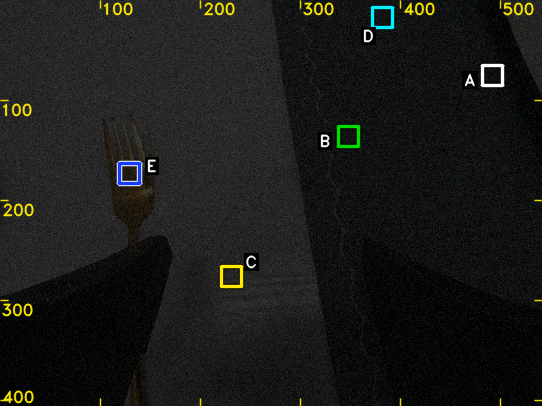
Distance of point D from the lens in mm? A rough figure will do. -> 234 millimeters
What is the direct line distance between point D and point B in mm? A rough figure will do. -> 103 millimeters
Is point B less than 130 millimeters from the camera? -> No
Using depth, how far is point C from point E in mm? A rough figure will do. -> 86 millimeters
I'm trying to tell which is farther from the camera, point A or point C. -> Point A
